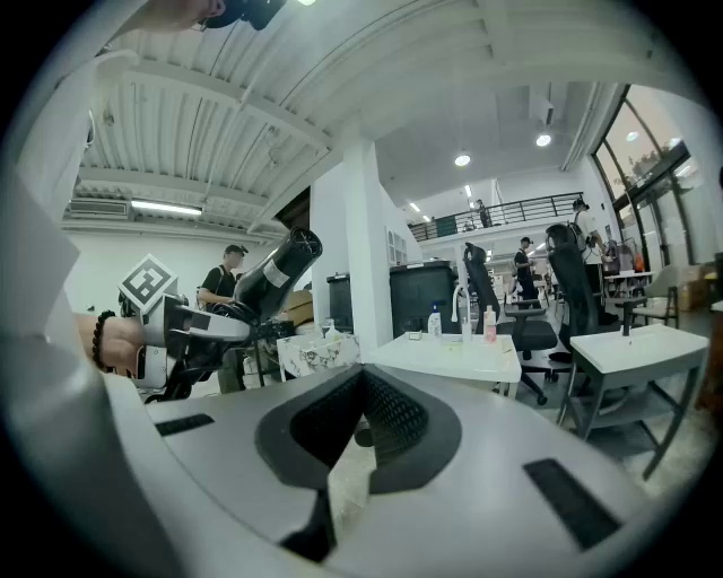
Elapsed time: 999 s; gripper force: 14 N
distance from camera to the point at (278, 271) (meters)?
Answer: 0.20 meters
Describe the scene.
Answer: A wide, round fisheye view shows a bright indoor workspace with white walls, white tables, office chairs and a railed upper level. A gripper with dark textured pads fills the foreground, and another device with a black-and-white square marker is on the left. Several people are standing in the background.
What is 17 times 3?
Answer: It's 51.
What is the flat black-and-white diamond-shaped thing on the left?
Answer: It is a printed square marker with a geometric pattern.
Estimate the camera's range to the point at (252, 209). In meters, please.
Answer: 3.03 meters
the depth at the point at (364, 344) (meters)?
Answer: 1.28 meters
is the point at (292, 279) further away than 0.092 meters from cam
Answer: Yep
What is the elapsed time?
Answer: 999 s
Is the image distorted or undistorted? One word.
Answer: Distorted
